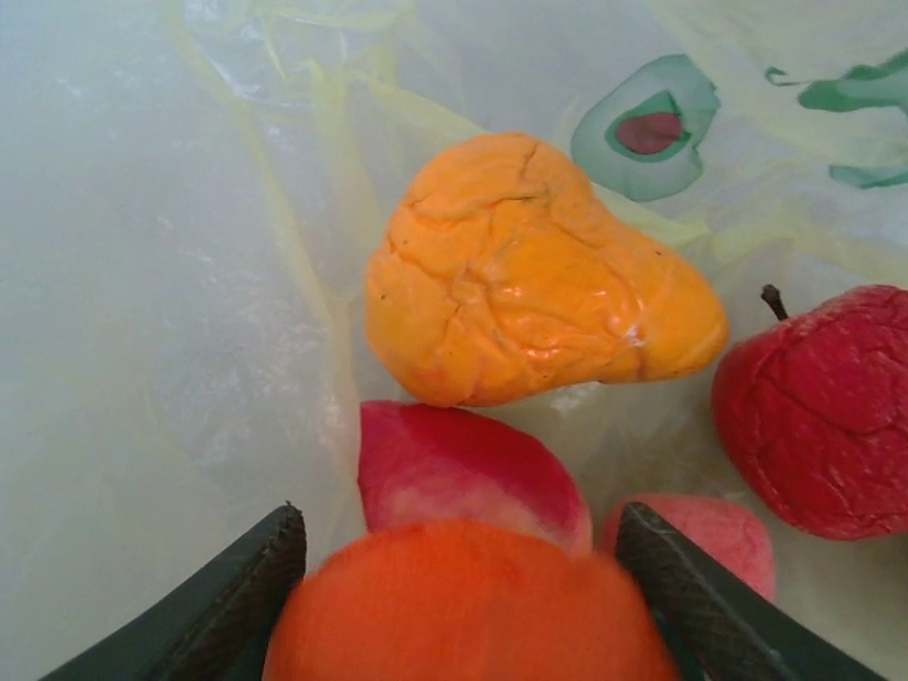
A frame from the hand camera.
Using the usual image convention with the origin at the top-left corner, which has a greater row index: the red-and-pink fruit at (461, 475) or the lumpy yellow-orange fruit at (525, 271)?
The red-and-pink fruit
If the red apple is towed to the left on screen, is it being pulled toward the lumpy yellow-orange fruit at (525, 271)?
Yes
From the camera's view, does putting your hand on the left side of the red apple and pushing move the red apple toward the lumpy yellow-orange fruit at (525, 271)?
No
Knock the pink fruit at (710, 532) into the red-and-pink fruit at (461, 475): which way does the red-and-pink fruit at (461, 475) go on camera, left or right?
Left
